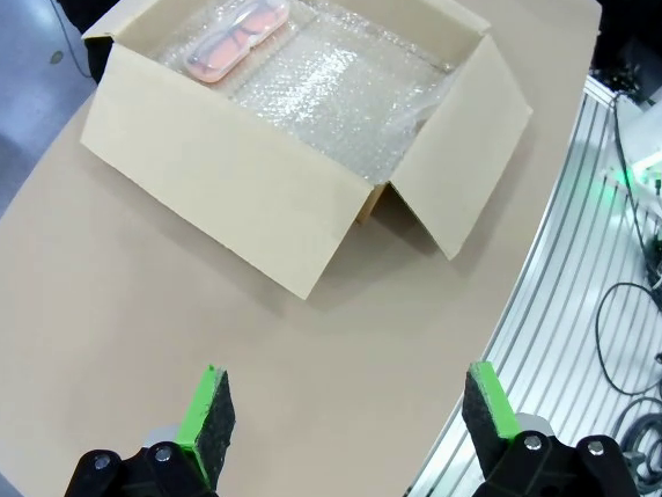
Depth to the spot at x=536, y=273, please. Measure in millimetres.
616 millimetres

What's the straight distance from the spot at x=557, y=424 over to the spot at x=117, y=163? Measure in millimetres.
709 millimetres

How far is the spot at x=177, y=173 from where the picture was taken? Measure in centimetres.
40.9 centimetres

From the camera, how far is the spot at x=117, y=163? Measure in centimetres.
42.9 centimetres

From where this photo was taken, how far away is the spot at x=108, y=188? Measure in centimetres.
45.1 centimetres

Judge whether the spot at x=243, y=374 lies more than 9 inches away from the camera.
yes

